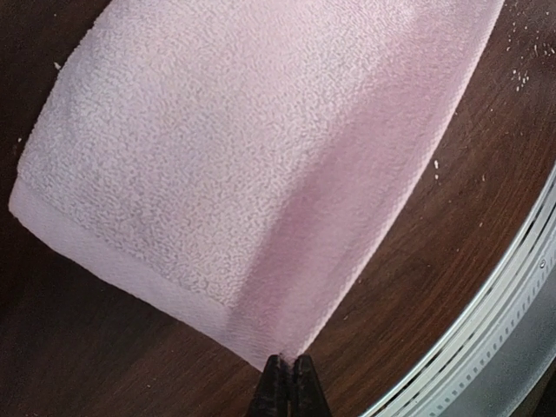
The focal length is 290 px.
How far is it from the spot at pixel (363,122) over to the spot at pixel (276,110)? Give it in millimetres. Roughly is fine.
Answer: 36
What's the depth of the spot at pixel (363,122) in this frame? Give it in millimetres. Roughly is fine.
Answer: 114
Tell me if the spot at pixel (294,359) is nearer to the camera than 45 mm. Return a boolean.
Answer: False
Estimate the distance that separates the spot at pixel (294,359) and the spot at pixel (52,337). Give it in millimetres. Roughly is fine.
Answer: 124
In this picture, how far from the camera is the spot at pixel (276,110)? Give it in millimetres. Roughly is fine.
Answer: 108
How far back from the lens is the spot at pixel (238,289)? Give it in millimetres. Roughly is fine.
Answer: 123
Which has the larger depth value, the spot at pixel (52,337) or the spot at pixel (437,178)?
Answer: spot at pixel (437,178)
